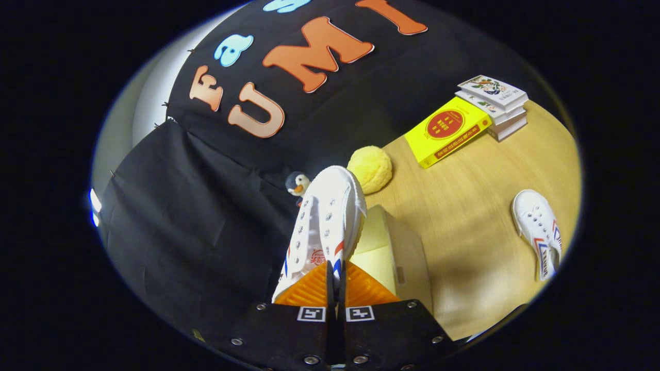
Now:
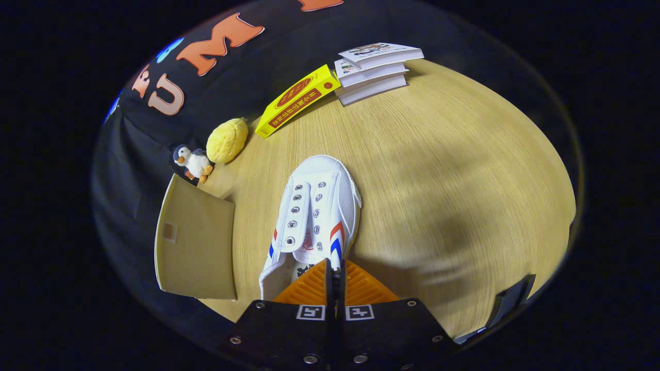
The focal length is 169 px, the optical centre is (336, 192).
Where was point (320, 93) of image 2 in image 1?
[479, 128]
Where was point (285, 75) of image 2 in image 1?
[406, 104]
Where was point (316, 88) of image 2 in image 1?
[478, 124]
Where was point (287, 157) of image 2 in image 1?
[478, 187]
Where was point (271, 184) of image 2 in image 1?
[475, 212]
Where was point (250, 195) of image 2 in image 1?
[449, 224]
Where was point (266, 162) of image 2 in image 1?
[450, 192]
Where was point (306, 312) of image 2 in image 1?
on the gripper
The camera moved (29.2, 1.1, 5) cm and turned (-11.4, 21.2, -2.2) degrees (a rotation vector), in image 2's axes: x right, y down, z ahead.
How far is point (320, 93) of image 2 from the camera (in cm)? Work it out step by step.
Match in image 1: (479, 128)
Lens distortion: too large to triangulate
Estimated depth ≈ 31.6 cm
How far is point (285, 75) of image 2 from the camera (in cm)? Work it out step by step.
Match in image 1: (406, 104)
Lens distortion: too large to triangulate
Estimated depth ≈ 47.7 cm
